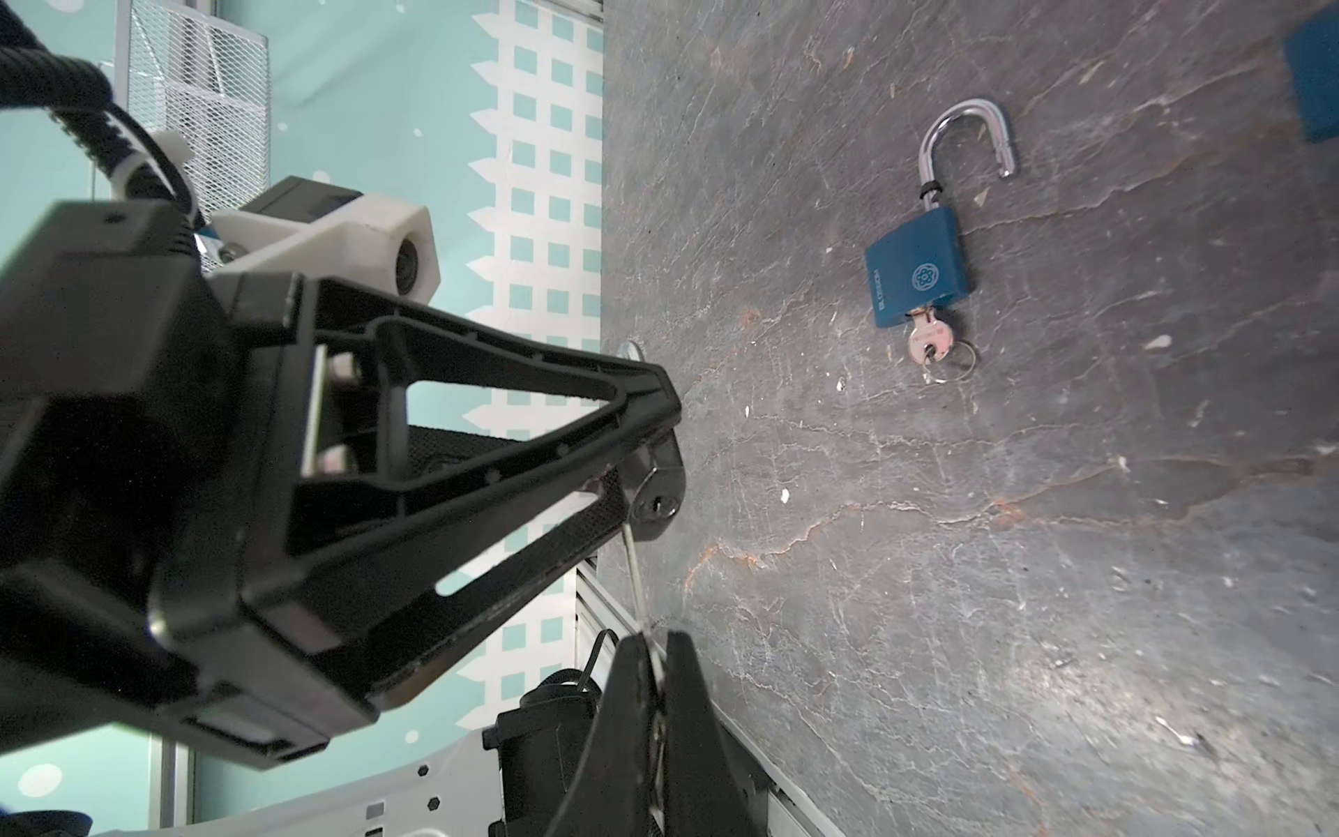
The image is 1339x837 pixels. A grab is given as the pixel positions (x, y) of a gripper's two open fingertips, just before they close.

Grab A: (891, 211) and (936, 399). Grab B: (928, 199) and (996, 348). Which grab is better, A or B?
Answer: A

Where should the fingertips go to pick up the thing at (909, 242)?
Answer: [[868, 321], [1000, 261]]

